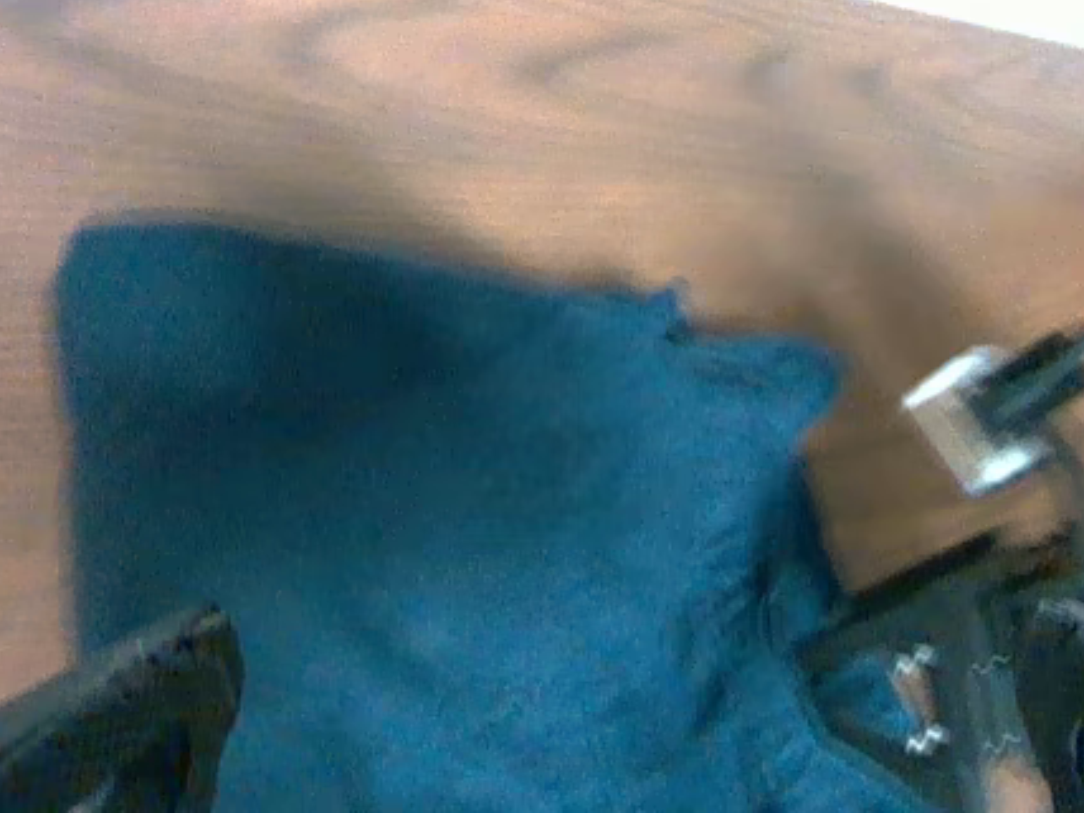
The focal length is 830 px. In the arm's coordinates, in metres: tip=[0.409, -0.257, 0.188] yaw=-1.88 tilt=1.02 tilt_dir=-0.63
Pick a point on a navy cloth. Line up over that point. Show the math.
Navy cloth: pixel (441, 462)
Where the gripper would land: (330, 726)
Error right in the image ~ 0.023 m
Error up in the image ~ 0.088 m
Image right, in the arm's axes = (cos(yaw), sin(yaw)) = (cos(-1.88), sin(-1.88)) = (-0.304, -0.953)
Image up, in the arm's axes = (-sin(yaw), cos(yaw)) = (0.953, -0.304)
Move = error right * image right + error up * image up = 0.023 * (-0.304, -0.953) + 0.088 * (0.953, -0.304) = (0.077, -0.049) m
New position = tip + move = (0.409, -0.257) + (0.077, -0.049) = (0.486, -0.306) m
Distance to move = sqrt(0.077**2 + (-0.049)**2) = 0.091 m
Already lined up (within 0.02 m)? 0.091 >= 0.02, so no
